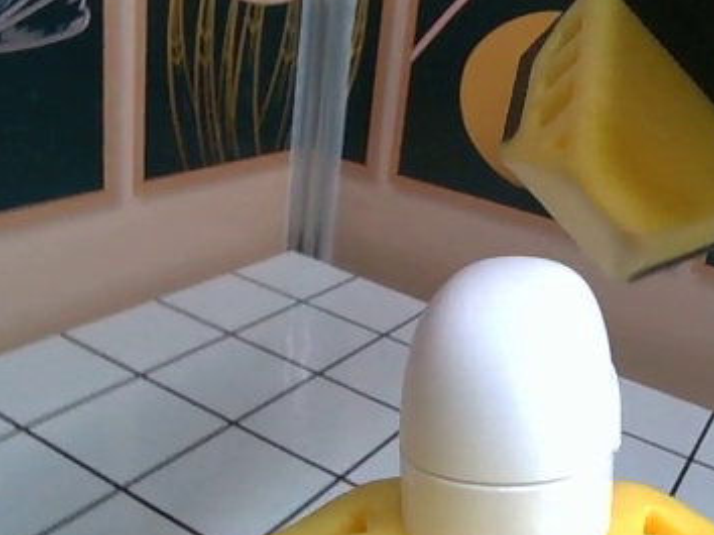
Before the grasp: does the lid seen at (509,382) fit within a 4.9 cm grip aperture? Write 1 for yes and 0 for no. 1
